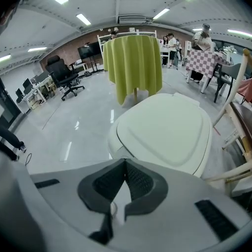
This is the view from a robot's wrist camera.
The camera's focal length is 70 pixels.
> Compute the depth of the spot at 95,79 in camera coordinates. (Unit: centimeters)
Roughly 240 centimeters from the viewpoint.
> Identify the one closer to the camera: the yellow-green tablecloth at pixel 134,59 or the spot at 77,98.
The yellow-green tablecloth at pixel 134,59 is closer to the camera.
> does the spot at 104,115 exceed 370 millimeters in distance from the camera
yes
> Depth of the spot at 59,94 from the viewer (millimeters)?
Depth: 2136 millimeters.
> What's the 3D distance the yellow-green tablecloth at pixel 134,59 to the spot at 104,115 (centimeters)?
Roughly 67 centimeters.
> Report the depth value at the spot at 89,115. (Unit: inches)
About 36 inches from the camera.
